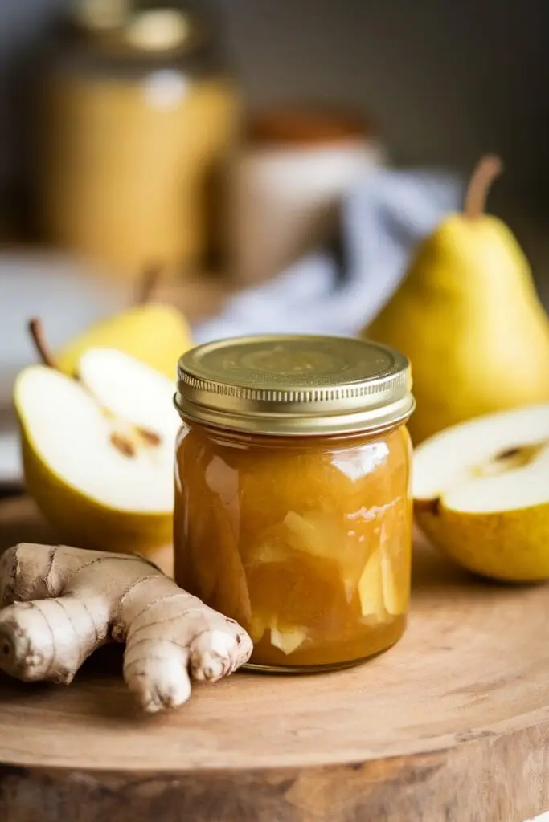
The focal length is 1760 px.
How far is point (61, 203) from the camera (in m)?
0.956
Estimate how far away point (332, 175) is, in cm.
89.9
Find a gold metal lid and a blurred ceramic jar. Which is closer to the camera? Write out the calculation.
Gold metal lid: pixel (295, 385), depth ≈ 47.3 cm
Blurred ceramic jar: pixel (294, 185), depth ≈ 89.5 cm
Comparison: 47.3 < 89.5
Answer: gold metal lid
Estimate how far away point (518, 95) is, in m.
0.980
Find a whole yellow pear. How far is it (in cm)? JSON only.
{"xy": [136, 334], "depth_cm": 62.2}
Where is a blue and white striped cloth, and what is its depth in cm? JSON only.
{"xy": [358, 267], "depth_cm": 85.6}
